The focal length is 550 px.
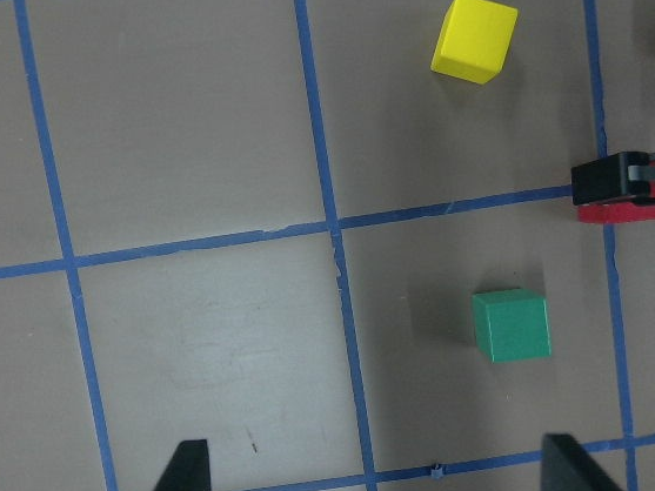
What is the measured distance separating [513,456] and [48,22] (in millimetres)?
564

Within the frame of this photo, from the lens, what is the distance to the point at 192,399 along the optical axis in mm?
498

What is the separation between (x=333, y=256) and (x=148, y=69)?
227 mm

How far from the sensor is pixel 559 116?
1.550 ft

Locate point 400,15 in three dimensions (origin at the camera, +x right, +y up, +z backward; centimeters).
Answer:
(6.2, 19.5, -46.6)

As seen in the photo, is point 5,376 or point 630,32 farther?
point 5,376

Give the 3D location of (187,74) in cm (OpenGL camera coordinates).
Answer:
(-12.1, 14.7, -47.2)

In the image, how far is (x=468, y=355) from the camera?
1.612 ft

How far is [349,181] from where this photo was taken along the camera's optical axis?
0.479 meters

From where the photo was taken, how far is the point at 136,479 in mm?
505

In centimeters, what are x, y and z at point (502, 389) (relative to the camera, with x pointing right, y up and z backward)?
(15.9, -13.1, -49.3)

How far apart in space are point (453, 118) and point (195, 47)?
0.230 meters

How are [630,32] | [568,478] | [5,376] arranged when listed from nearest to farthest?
[568,478], [630,32], [5,376]

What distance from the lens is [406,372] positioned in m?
0.493

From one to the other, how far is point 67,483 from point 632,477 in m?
0.525

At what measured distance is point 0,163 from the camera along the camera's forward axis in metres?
0.481

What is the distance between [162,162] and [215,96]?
0.074m

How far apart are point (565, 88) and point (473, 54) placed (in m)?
0.105

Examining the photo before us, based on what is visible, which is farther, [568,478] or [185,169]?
[185,169]

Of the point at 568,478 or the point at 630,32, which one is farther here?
the point at 630,32

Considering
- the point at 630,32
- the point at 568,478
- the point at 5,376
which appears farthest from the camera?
the point at 5,376

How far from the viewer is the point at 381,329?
1.608 ft

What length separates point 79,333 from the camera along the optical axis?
494 mm
